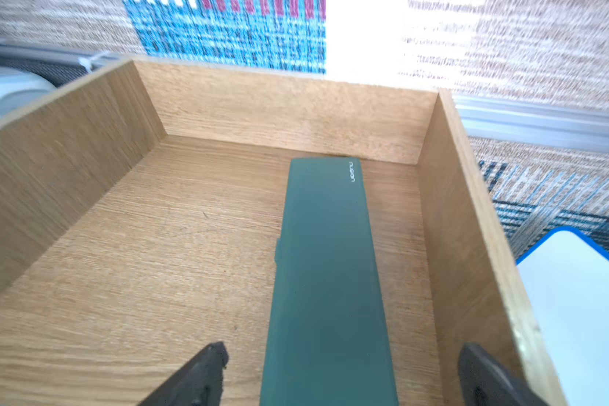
Along where the gripper points, the separation between its tips and the green case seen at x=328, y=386 is 1.4 cm.
The planar move that aligns the end effector with the green case is 0.8 cm left and 3.8 cm down.
